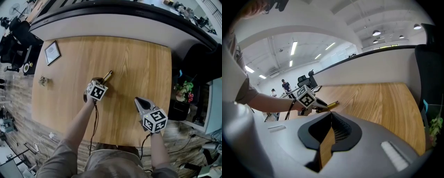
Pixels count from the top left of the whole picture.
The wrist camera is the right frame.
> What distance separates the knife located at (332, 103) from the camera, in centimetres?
~35.4 centimetres.
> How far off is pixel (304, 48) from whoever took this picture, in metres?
~3.808 metres.
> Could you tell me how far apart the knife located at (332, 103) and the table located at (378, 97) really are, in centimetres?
~29.0 centimetres.
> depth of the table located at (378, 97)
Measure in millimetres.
~243 millimetres.
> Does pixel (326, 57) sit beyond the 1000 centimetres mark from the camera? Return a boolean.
False
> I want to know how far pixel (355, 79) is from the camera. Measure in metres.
~0.513 metres.
